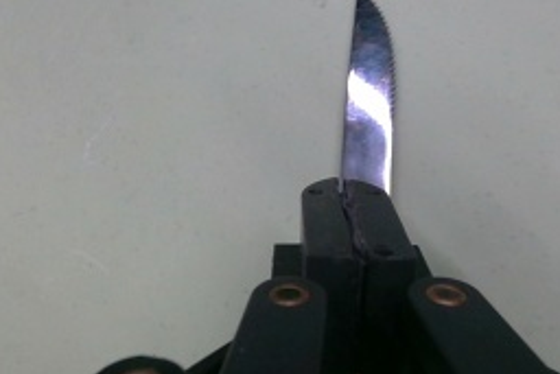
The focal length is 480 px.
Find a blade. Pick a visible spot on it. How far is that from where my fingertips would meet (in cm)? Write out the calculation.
Where the fingertips would meet: at (339, 217), depth ≈ 11.2 cm
Blade: at (370, 75), depth ≈ 15.6 cm
Ahead = object depth - fingertip depth = 15.6 - 11.2 = 4.4 cm
Right of the fingertips ≈ 1.4 cm
Down from the fingertips ≈ -4.4 cm
Total distance = √(ahead² + right² + down²) = √(4.4² + 1.4² + (-4.4)²) = 6.4 cm
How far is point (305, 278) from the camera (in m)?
0.074
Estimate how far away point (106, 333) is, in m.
0.133
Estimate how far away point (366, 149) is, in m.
0.145
